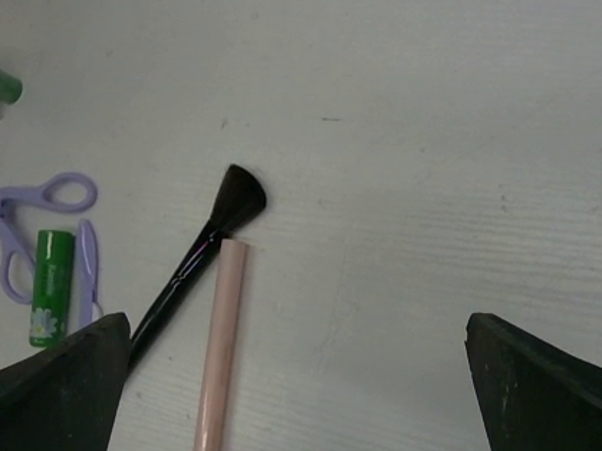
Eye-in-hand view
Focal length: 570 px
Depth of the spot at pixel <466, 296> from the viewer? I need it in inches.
Approximately 10.1 inches.

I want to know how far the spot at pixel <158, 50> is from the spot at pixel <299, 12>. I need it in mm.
Close to 91 millimetres.

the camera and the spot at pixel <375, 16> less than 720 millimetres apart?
yes

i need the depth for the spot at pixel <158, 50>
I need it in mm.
That's 345 millimetres.

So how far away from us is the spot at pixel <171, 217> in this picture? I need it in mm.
Maybe 319 millimetres.

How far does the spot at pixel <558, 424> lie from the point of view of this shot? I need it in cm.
That's 9.5 centimetres.

